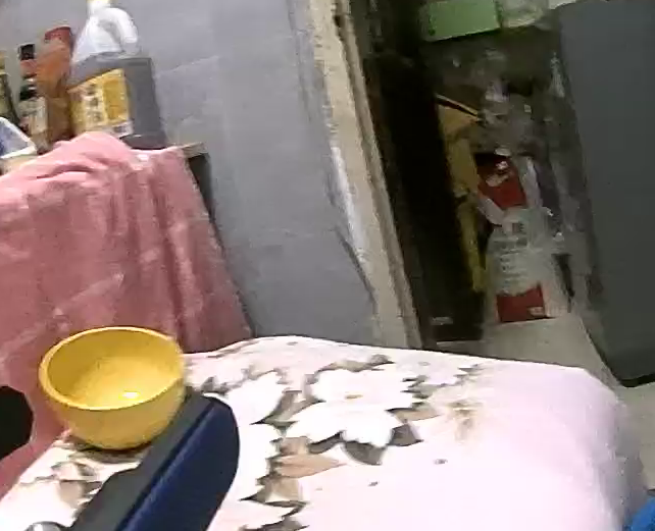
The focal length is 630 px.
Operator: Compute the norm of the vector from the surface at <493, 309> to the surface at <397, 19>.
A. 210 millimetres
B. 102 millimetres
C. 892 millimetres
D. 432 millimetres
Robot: C
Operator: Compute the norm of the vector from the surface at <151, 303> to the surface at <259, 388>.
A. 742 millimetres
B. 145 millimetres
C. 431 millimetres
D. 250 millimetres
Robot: D
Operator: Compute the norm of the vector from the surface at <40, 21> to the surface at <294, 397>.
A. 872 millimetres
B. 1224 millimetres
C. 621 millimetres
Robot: A
